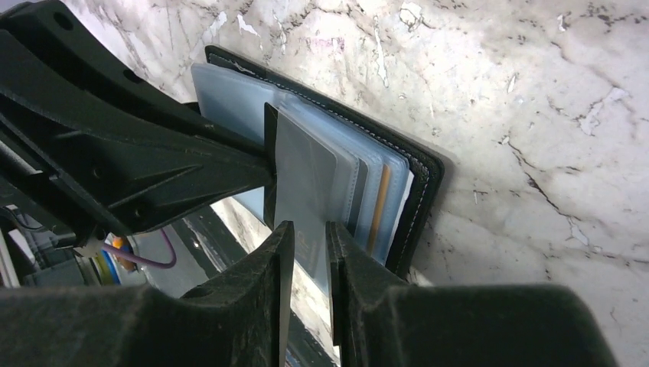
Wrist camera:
The off-center distance of the card holder near (426, 167) from the gripper centerline is 4.1 cm right.
